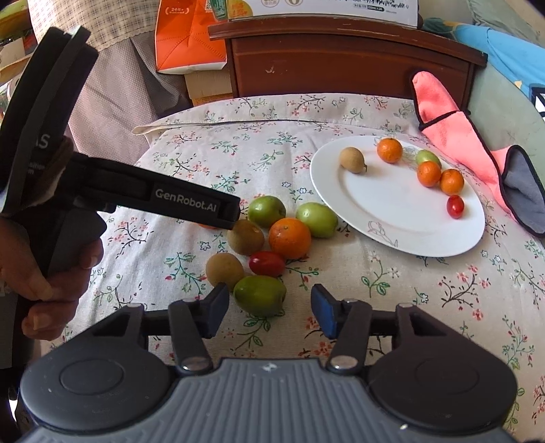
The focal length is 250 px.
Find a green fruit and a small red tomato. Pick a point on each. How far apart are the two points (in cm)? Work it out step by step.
Green fruit: pixel (261, 295), depth ≈ 15.8 cm
Small red tomato: pixel (266, 263), depth ≈ 18.2 cm
Offset in the image plane ≈ 1.8 cm
Depth offset = 18.2 - 15.8 = 2.4 cm
Straight-line distance = √(offset in the image plane² + depth offset²) = √(1.8² + 2.4²) = 3.0 cm
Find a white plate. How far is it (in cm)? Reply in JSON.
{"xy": [392, 218], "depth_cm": 21.5}
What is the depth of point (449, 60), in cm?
28.1
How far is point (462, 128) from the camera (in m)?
0.294
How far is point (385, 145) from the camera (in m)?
0.271
